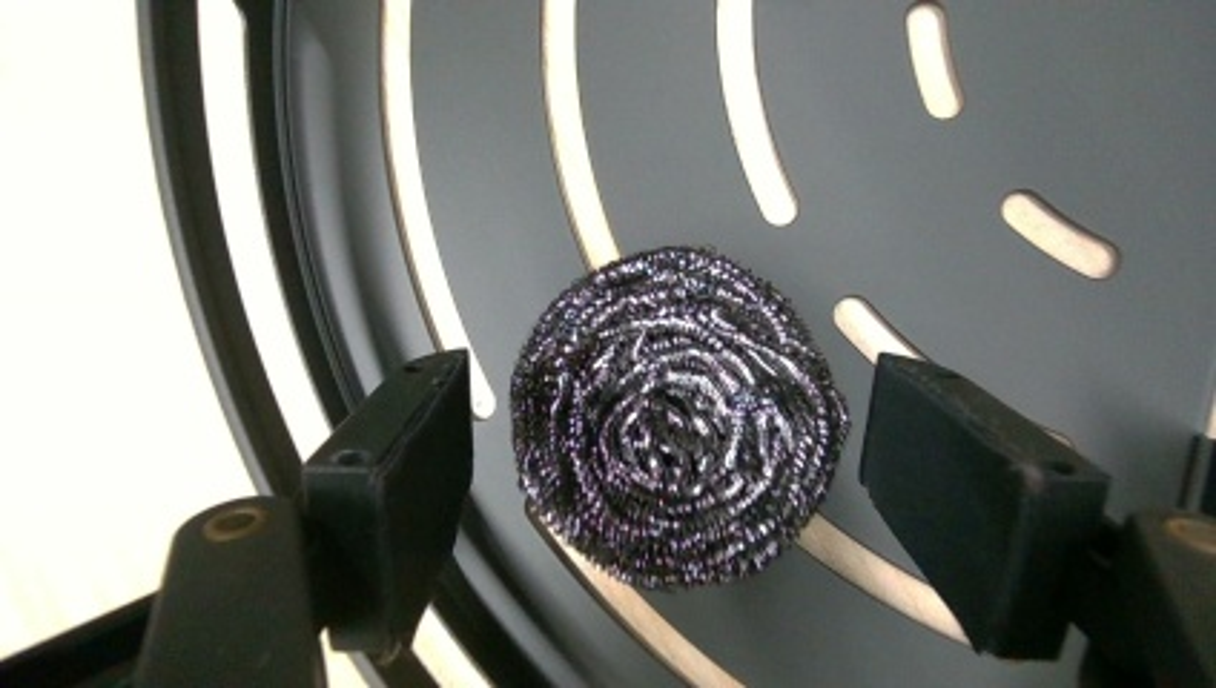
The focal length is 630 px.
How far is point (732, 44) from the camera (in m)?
0.140
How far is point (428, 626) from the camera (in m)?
0.150
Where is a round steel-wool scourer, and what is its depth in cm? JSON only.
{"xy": [681, 414], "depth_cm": 10.2}
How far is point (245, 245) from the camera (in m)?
0.157
